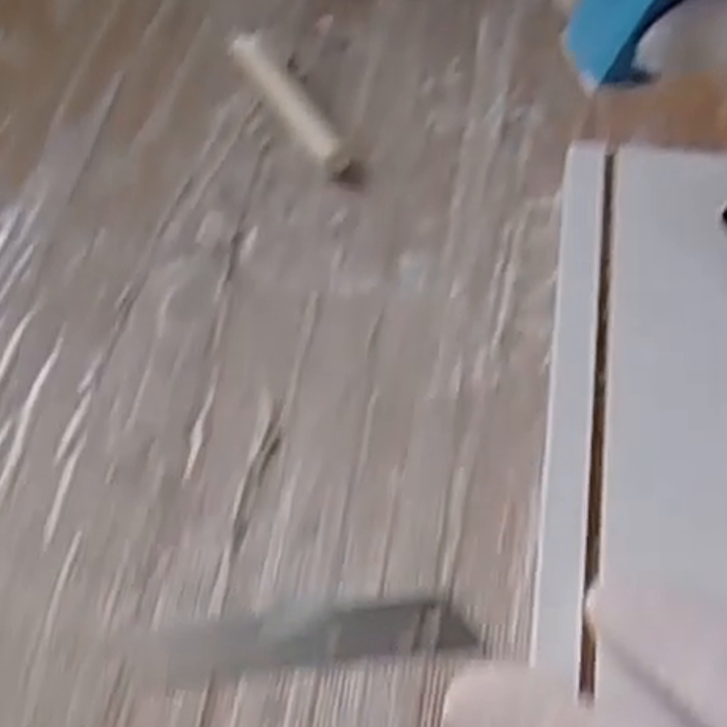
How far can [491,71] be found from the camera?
492mm

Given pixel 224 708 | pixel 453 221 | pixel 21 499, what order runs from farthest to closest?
pixel 453 221 > pixel 21 499 > pixel 224 708

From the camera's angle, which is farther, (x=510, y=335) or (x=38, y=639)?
(x=510, y=335)

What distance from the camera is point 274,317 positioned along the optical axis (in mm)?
425

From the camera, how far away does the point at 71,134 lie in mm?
462

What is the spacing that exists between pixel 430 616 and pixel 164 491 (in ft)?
0.304

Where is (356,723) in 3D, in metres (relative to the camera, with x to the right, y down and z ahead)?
(-0.002, 0.098, 0.346)

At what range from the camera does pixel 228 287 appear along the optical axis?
1.417ft

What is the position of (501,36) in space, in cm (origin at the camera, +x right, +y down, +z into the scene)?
(5.7, -13.4, 50.4)

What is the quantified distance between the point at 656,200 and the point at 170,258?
0.567 feet

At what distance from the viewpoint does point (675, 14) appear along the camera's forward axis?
348 millimetres

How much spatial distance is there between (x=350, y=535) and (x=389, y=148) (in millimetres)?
162

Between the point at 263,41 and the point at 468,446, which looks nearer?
the point at 468,446

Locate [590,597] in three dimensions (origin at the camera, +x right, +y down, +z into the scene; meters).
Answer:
(0.061, 0.062, 0.341)

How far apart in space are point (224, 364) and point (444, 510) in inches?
3.59

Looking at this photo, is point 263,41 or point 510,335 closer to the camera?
point 510,335

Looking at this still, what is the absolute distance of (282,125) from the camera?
0.474 meters

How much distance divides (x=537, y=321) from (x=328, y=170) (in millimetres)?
98

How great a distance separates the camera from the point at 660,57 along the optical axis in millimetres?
358

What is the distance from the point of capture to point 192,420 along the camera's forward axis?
0.402 metres

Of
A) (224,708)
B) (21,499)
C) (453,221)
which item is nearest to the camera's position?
(224,708)

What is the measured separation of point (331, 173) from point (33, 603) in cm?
18.8

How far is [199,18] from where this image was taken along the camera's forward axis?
0.517 meters
